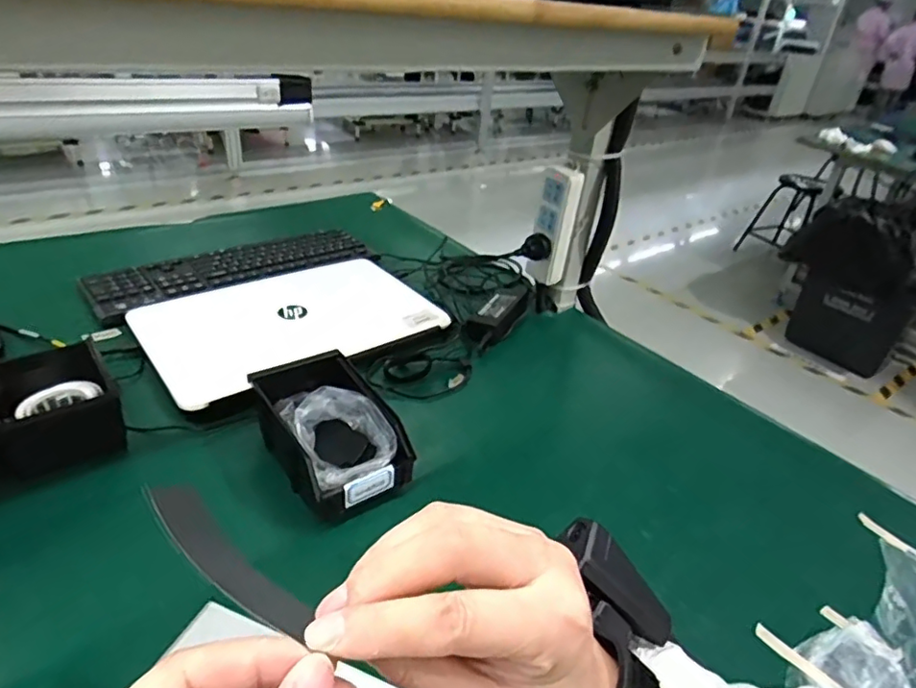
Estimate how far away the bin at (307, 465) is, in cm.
59.5
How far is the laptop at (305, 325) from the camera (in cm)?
81.1
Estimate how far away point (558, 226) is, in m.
0.831
